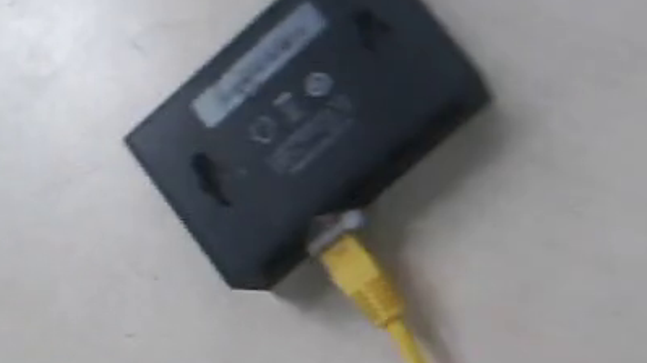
Along whichever side is longest, how long is the black network box? (in centimeters) About 8.4 centimeters.
Width of the black network box greater than 3 centimeters? True or false? true
